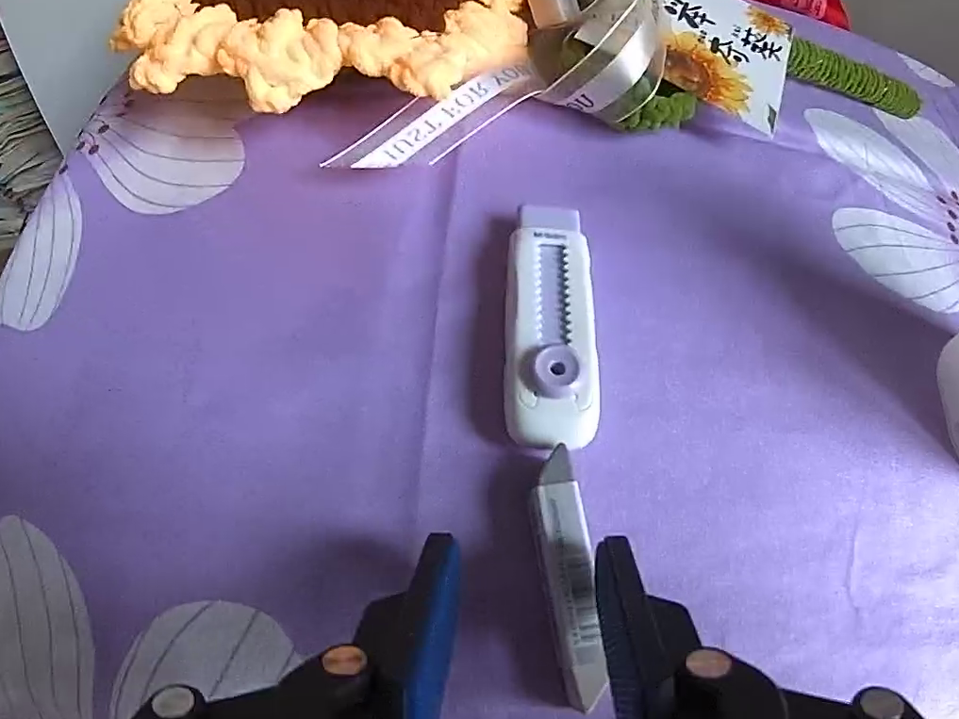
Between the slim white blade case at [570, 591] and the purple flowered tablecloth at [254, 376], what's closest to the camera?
the slim white blade case
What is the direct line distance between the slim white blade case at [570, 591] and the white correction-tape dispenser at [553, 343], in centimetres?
Around 6.4 cm.
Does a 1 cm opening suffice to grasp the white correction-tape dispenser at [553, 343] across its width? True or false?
False.
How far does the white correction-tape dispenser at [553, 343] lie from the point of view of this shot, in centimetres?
Its depth is about 15.3 cm.
